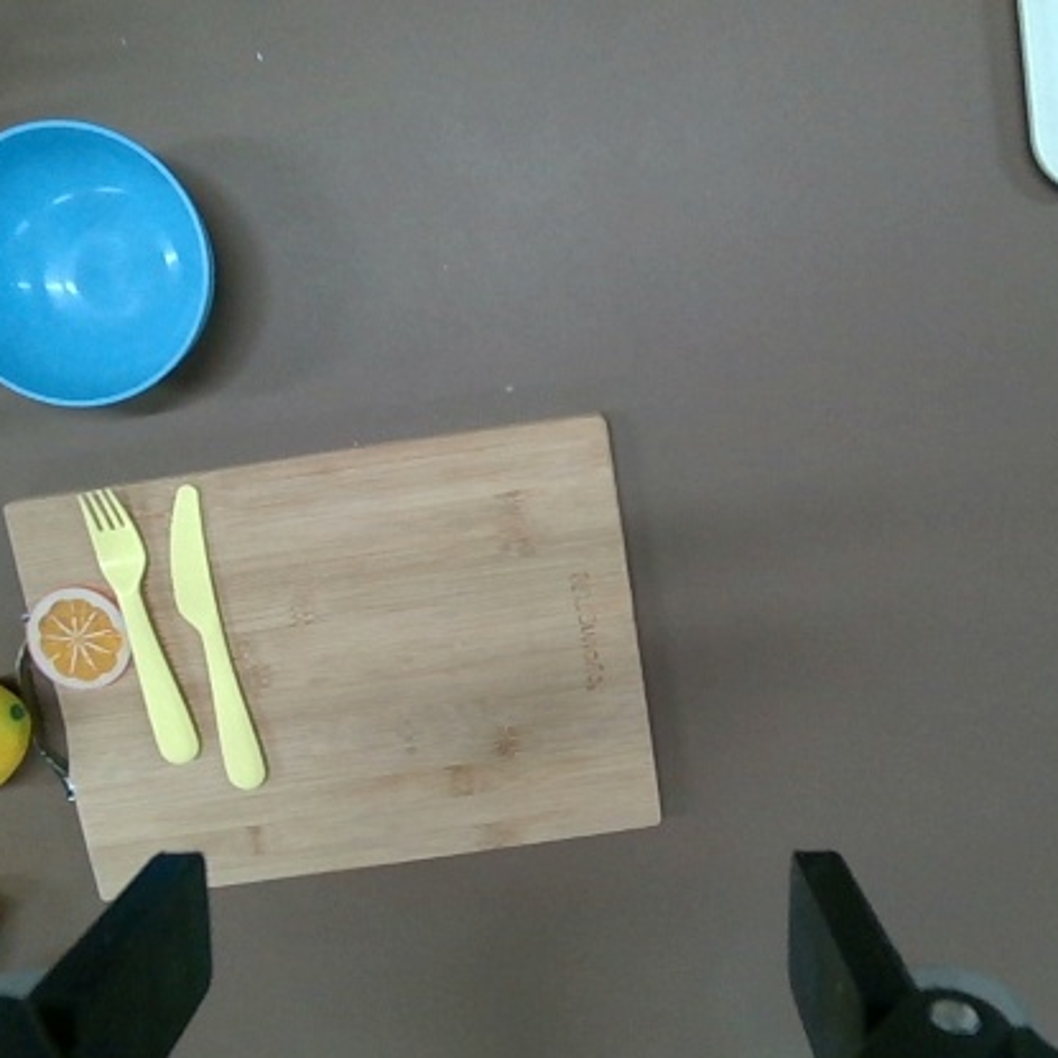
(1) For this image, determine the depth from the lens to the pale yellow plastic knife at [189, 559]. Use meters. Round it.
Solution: 0.53
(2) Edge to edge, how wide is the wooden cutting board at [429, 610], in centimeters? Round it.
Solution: 32
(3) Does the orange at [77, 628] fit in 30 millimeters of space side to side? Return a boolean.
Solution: False
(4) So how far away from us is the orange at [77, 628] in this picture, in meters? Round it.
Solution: 0.54
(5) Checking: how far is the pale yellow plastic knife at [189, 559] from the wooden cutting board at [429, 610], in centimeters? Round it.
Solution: 13
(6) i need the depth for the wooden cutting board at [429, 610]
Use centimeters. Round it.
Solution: 54
